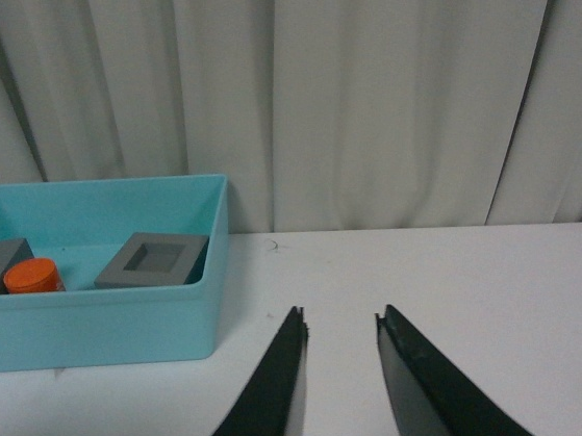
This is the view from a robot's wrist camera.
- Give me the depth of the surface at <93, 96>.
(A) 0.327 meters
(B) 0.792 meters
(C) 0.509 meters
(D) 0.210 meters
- (C)
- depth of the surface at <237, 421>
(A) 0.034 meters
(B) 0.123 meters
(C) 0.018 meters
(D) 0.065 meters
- (D)
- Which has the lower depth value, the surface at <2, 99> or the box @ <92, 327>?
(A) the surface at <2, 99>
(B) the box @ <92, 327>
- (B)
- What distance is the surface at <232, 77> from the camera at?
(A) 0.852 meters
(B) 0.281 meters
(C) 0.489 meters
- (C)
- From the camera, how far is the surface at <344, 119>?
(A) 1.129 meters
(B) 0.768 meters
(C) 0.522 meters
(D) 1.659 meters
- (C)
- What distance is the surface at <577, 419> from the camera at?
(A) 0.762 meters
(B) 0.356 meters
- (B)
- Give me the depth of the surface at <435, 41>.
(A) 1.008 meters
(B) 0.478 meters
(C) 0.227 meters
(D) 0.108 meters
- (B)
